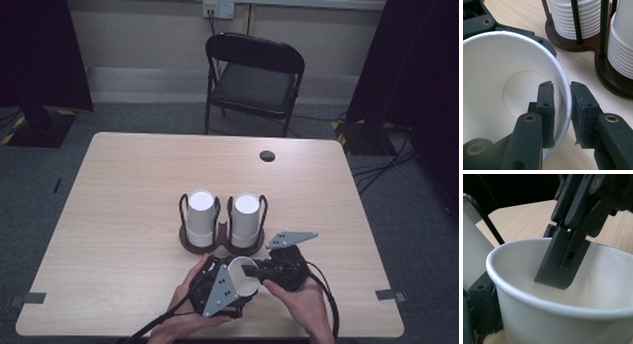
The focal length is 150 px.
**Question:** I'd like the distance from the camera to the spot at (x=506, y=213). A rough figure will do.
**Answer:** approximately 53 cm

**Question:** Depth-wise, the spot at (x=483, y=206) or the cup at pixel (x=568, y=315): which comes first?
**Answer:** the cup at pixel (x=568, y=315)

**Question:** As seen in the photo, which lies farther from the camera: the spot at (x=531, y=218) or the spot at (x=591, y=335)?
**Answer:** the spot at (x=531, y=218)

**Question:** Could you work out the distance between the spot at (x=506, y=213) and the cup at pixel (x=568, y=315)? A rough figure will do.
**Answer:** approximately 54 cm

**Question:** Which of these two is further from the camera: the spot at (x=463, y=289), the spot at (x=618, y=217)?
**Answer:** the spot at (x=618, y=217)

